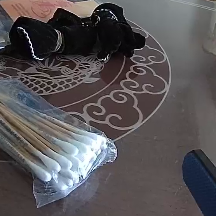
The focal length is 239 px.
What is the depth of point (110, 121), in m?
0.206
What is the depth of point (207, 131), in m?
0.199
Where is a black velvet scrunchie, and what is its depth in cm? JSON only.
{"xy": [76, 40], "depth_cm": 26.5}
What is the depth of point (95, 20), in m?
0.297
